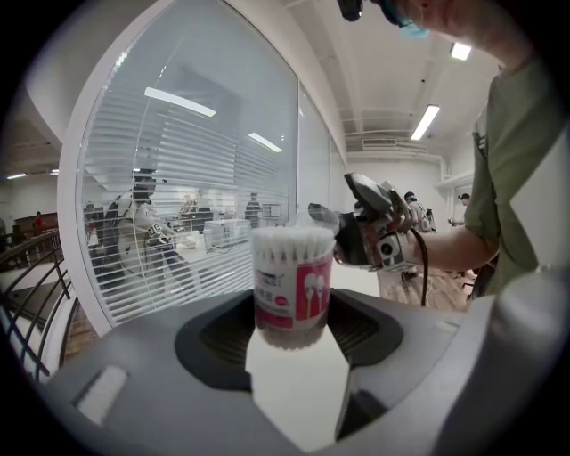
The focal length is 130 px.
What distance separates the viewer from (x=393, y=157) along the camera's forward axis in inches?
112.64

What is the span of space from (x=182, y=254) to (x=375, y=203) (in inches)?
21.15

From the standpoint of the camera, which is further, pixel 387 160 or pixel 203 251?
pixel 387 160

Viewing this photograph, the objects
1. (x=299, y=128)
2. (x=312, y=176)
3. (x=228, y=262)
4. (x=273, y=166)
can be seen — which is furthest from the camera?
(x=312, y=176)

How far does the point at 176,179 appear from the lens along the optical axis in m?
0.345

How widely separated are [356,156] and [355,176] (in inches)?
162.39

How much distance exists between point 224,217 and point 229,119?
1.383 feet

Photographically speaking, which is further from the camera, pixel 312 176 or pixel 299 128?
pixel 312 176

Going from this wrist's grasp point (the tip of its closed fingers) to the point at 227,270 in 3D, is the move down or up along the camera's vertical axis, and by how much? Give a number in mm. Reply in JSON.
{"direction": "down", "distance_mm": 140}

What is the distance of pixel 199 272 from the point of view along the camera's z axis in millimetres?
441

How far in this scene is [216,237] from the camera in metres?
0.502

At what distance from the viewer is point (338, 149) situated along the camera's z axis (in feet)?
7.589

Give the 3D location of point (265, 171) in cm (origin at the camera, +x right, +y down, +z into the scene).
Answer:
(-11.2, -30.2, 70.1)

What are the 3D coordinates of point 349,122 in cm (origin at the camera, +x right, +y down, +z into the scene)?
(154.1, -254.3, 261.3)

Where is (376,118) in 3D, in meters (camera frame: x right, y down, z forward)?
(2.024, -2.428, 2.194)

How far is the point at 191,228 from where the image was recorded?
41.2 centimetres

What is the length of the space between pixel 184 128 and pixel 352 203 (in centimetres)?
387.4

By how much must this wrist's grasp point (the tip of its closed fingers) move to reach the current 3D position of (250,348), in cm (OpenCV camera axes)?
(-11.2, 30.4, 19.5)

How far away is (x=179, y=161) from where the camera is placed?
1.115 feet

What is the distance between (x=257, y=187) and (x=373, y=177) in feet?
12.826

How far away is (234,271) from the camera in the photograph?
1.895ft

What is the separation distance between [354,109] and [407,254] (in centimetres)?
336.2

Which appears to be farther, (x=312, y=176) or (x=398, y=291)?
(x=398, y=291)

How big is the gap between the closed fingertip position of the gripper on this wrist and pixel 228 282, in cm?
55.1

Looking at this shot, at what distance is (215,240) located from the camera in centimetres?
49.9

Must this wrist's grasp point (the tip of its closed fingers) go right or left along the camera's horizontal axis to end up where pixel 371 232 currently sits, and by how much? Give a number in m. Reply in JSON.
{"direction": "right", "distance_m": 0.125}

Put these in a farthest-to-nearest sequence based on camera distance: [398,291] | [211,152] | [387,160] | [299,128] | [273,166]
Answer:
[387,160], [398,291], [299,128], [273,166], [211,152]
